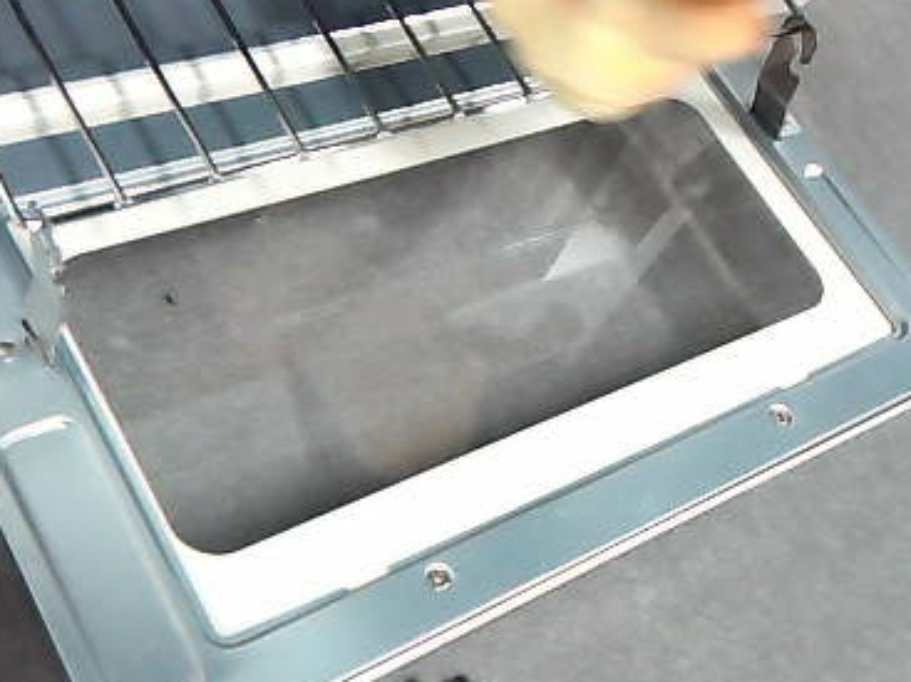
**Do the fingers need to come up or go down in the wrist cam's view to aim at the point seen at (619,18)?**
up

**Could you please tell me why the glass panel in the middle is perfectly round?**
The glass panel isn't round; it is roughly rectangular with rounded corners.

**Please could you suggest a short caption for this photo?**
Open oven door beside a wire rack

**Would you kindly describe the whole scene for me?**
The photo looks down at what appears to be the open door of a small oven, with a dark, reflective glass panel set in a bright metal frame. A wire rack is visible at the upper left, and a blurry yellow and orange object is at the top. A grey surface lies around the door.

